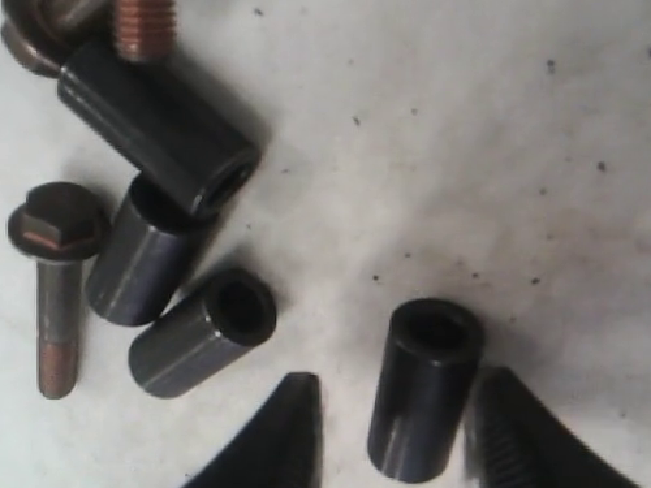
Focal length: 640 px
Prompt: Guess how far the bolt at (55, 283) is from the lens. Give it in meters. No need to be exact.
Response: Around 0.15m.

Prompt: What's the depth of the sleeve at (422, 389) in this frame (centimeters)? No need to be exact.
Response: Around 12cm.

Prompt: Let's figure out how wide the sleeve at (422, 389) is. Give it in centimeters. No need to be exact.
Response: Around 2cm.

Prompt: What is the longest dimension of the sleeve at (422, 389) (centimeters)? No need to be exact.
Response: Around 4cm.

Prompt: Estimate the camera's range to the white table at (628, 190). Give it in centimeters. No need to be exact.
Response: Around 10cm.

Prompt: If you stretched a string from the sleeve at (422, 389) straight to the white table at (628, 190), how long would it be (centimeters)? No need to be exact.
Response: Around 5cm.

